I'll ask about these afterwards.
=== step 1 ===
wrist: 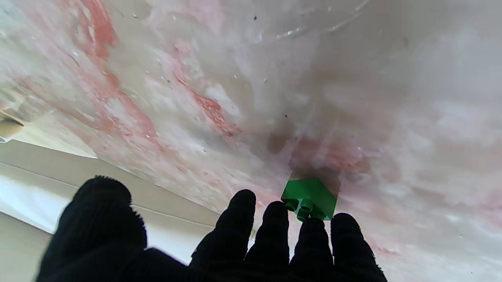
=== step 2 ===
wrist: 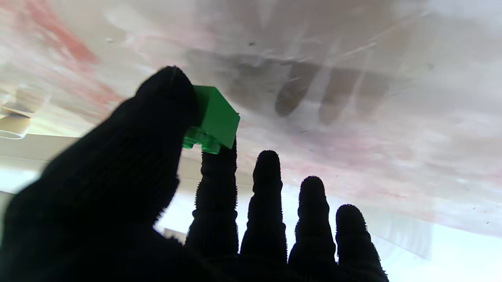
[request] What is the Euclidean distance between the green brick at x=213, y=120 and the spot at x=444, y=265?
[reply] 41.4 cm.
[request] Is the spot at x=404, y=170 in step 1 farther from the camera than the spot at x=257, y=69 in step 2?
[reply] Yes.
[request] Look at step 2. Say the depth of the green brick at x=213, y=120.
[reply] 10.2 cm.
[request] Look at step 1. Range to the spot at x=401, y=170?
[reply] 13.9 cm.
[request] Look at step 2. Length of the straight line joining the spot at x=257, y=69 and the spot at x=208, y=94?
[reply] 3.0 cm.
